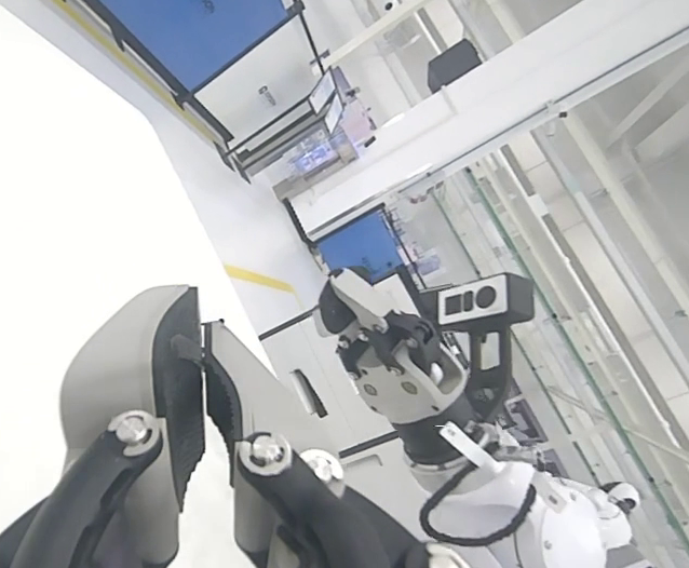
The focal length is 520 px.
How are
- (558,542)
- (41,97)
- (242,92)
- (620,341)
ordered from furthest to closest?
(620,341) → (242,92) → (41,97) → (558,542)

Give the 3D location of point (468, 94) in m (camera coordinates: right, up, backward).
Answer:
(0.675, 1.092, -3.297)

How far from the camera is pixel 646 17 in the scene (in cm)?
283.4

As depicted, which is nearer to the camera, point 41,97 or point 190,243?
point 41,97

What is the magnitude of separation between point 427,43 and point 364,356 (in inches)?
178.38

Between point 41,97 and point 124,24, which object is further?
point 124,24

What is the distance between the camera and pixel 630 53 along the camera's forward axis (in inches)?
113.45

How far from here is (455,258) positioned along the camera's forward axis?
15.794 ft

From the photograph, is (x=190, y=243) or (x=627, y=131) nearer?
(x=190, y=243)

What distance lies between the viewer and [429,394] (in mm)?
364

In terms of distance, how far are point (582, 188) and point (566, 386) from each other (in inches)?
65.90

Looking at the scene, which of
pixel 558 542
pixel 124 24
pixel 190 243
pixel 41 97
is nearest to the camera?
pixel 558 542

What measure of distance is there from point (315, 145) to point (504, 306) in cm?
373.2

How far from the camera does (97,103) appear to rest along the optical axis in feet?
1.758

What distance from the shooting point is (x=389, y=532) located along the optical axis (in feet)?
0.273

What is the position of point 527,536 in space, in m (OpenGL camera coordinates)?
(0.116, -0.165, -0.359)

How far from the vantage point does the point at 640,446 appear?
4911mm

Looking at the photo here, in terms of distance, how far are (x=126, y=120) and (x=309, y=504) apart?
63.9 cm

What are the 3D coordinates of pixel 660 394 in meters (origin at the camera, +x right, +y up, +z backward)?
(2.488, -0.915, -4.829)

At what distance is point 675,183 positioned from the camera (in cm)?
412.3

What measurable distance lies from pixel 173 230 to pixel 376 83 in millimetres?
4166

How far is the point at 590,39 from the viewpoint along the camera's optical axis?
296.3 centimetres

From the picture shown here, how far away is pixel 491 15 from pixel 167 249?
4432 millimetres
